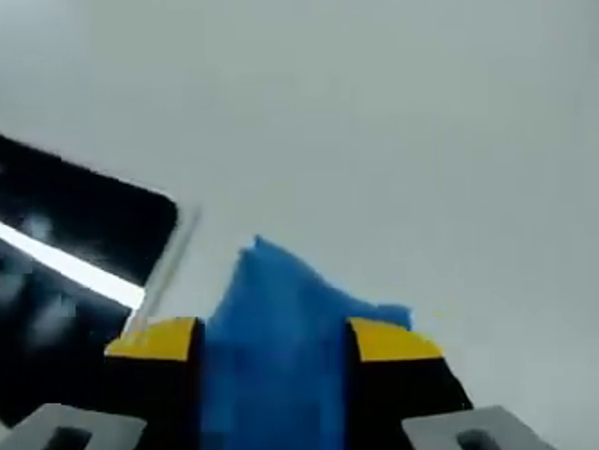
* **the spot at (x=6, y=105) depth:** 9.2 inches
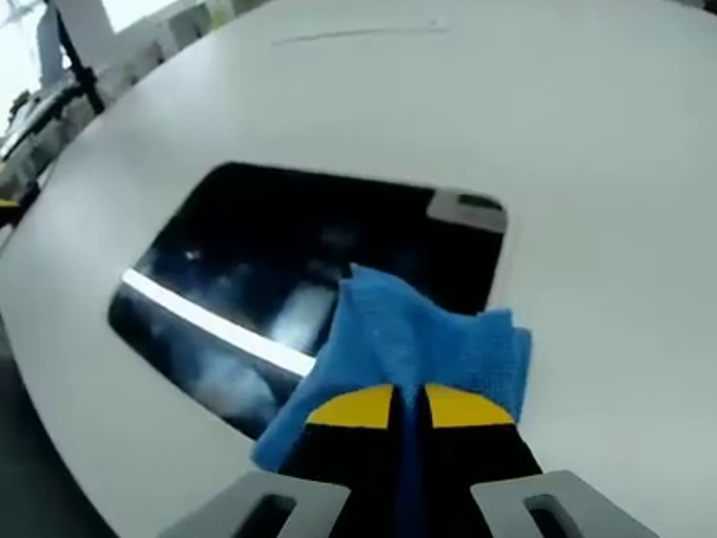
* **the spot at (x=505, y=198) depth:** 7.3 inches
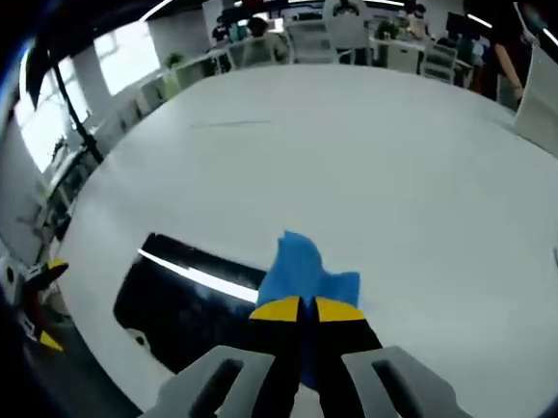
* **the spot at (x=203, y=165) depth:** 14.3 inches
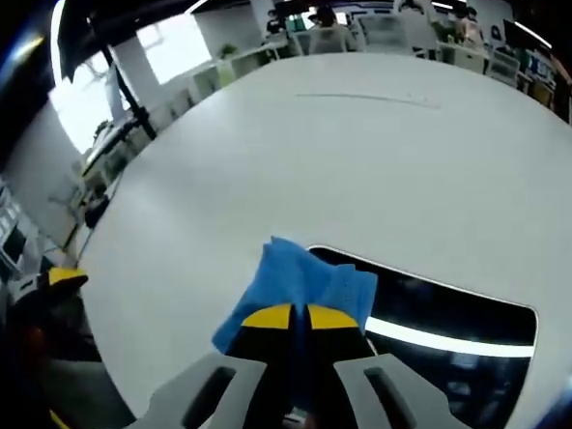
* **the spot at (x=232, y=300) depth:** 5.9 inches
